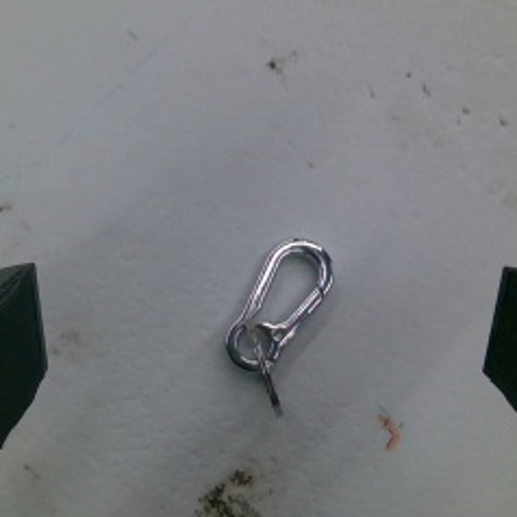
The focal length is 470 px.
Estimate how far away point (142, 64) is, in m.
0.18
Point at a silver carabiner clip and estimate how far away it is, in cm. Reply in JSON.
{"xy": [270, 333], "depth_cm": 15.4}
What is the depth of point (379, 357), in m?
0.15
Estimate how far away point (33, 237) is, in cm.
16.4
